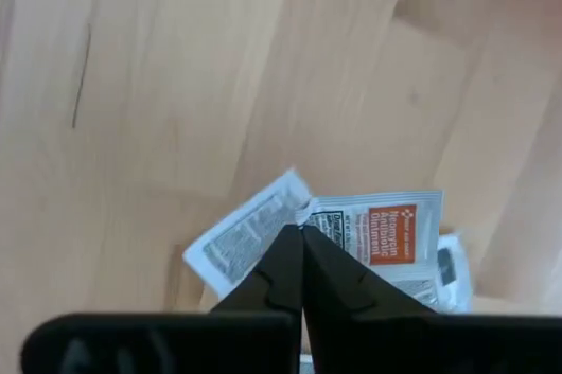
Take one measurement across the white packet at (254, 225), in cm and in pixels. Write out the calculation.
Actual size ≈ 6.1 cm
Edges: (202, 277), (301, 180)
Size in pixels = √((301 − 202)² + (277 − 180)²) = 139 px
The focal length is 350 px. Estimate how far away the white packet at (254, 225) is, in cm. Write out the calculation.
Distance from the camera = focal length × actual size / size in pixels = 350 × 6.1 / 139 = 15.4 cm
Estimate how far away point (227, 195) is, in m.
0.149
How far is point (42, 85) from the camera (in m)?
0.129
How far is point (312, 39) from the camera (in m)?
0.143
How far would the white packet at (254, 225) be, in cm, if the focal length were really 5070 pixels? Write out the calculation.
Distance from the camera = focal length × actual size / size in pixels = 5070 × 6.1 / 139 = 222.5 cm
